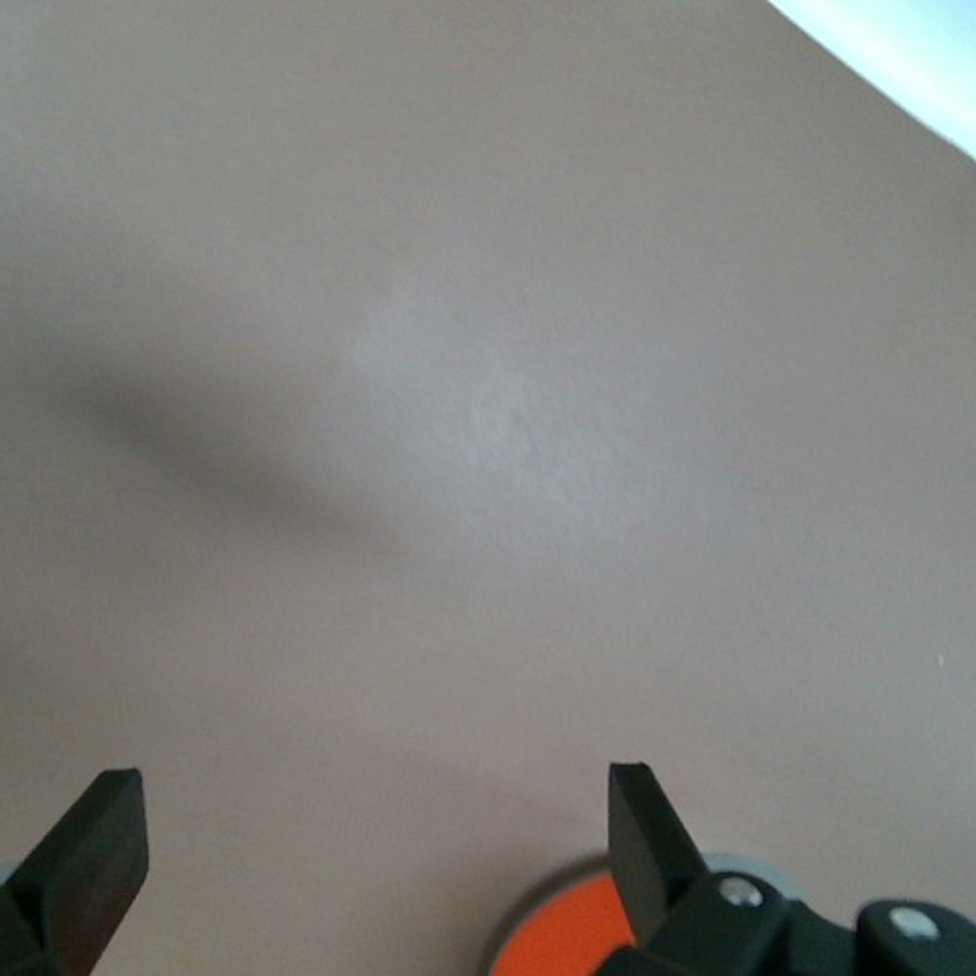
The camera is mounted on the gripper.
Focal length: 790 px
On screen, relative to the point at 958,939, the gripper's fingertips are higher.
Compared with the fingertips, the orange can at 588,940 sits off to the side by 3.7 inches to the right.
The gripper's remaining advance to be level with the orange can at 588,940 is 8.6 inches.
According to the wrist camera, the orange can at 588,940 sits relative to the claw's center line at 7.8 inches down.
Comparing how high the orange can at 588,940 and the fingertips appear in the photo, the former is lower.
